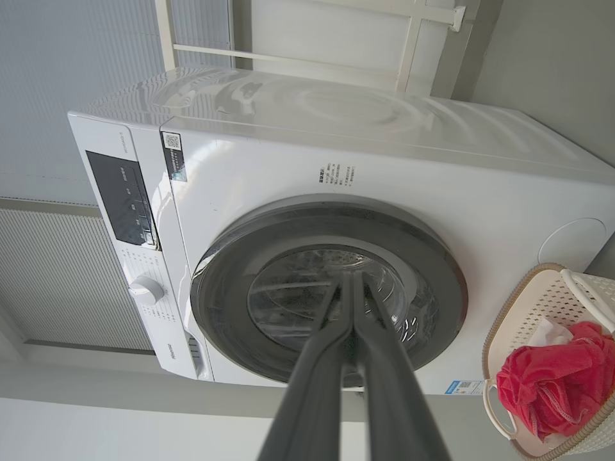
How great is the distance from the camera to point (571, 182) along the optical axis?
41.6cm

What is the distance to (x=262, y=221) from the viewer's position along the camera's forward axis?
449 mm

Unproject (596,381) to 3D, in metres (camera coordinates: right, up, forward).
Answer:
(0.400, -0.209, 0.374)

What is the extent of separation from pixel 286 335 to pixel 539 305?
0.495 m

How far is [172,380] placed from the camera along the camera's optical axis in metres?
2.037

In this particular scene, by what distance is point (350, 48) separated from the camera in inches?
50.51

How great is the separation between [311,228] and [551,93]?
0.677 m

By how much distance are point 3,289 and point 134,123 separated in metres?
2.230

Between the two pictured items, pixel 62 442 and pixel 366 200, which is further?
pixel 62 442

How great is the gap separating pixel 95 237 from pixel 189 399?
42.93 inches

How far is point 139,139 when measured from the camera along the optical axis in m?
0.452

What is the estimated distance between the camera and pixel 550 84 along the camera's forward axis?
0.691 meters

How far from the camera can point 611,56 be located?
52.4 centimetres

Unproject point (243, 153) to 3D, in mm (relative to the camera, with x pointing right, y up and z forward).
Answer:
(-86, 102, 446)

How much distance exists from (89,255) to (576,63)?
2138 millimetres

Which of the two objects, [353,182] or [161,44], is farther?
[161,44]

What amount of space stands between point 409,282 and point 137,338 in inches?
85.40

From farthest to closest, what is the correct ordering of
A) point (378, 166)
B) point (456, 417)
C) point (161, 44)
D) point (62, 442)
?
point (62, 442), point (161, 44), point (456, 417), point (378, 166)

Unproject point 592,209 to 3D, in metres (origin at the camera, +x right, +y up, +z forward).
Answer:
(0.433, 0.034, 0.434)

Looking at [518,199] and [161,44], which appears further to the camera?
[161,44]

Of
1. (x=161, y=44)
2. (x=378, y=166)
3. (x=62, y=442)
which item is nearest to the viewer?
(x=378, y=166)

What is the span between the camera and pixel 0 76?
4.417ft

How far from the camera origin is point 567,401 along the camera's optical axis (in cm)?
37.9
